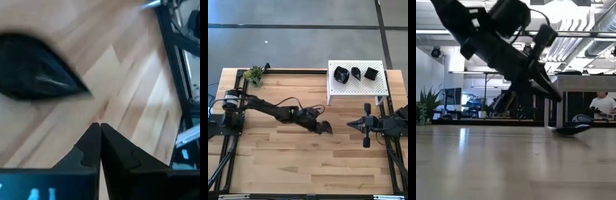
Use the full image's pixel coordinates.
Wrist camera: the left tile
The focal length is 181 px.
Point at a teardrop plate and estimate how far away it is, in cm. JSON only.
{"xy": [29, 75], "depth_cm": 13.9}
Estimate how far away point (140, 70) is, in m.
0.30
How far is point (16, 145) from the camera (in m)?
0.14
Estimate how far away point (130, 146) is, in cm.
7.5
